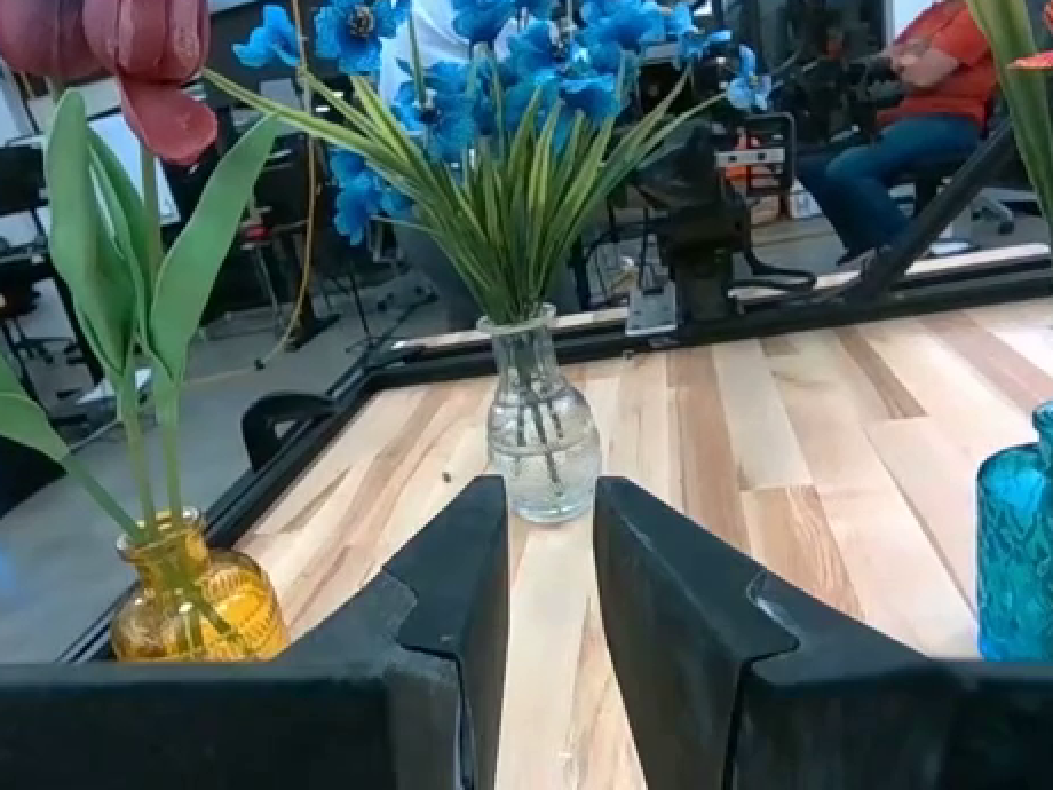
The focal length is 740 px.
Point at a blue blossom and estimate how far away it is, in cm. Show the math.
Position in the image: (470, 1)
Edges: (454, 11), (513, 11)
Apparent size = 513 - 454 = 59 px
Real size ≈ 2.8 cm
Depth = focal length · real size / apparent size = 740 · 2.8 / 59 = 35.1 cm
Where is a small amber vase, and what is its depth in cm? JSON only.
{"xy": [195, 580], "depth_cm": 29.7}
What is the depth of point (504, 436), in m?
0.467
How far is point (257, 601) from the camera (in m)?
0.308
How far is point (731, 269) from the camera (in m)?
0.719
